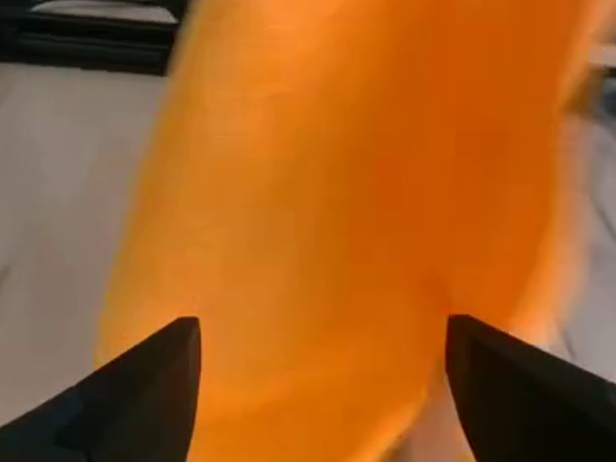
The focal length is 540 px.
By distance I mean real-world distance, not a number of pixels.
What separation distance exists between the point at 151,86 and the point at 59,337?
26.4 cm

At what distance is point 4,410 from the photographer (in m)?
0.224

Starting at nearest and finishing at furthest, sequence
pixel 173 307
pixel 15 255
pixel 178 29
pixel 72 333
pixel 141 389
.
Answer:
pixel 141 389 < pixel 173 307 < pixel 72 333 < pixel 15 255 < pixel 178 29

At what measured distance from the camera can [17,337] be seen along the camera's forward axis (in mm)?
253

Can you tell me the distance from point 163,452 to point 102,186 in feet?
0.975

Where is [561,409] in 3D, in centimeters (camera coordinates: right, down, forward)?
(3.3, 2.3, 7.2)

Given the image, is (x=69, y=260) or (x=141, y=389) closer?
(x=141, y=389)

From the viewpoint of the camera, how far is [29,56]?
45.8cm

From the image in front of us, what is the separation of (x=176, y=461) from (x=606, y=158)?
18.03 inches

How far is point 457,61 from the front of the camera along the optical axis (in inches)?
5.66

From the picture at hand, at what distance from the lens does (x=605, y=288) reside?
1.089 ft

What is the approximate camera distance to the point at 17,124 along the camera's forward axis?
38.9cm

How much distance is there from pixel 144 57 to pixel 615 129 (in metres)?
0.411

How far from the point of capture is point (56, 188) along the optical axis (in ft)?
1.117

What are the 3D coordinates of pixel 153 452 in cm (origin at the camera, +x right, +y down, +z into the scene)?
(-2.2, 3.2, 7.5)

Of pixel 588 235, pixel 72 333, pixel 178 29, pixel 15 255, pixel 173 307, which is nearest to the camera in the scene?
pixel 173 307

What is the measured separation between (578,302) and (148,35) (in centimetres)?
40.5

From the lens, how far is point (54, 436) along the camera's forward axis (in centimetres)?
5.8

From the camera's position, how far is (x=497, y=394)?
8.6 centimetres

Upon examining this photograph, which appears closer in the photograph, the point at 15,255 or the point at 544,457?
the point at 544,457

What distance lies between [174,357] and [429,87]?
10.2cm

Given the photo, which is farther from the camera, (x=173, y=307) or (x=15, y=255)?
(x=15, y=255)

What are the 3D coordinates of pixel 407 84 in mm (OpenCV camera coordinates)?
(26, -39, 149)
